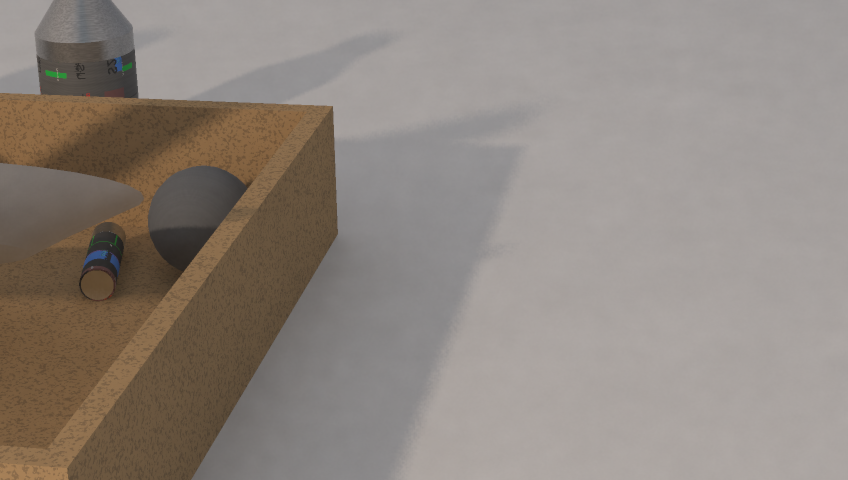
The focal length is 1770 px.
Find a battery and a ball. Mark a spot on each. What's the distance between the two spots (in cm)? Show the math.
Battery: at (102, 261), depth: about 90.5 cm
Ball: at (191, 211), depth: about 89.8 cm
Gap across the image: about 5.3 cm
Depth gap = 90.5 - 89.8 = 0.7 cm
Total distance = sqrt(gap across the image^2 + depth gap^2) = sqrt(5.3^2 + 0.7^2) = 5.3 cm
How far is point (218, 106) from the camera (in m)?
0.96
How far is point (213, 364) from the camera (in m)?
0.76
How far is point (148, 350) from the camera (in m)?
0.68
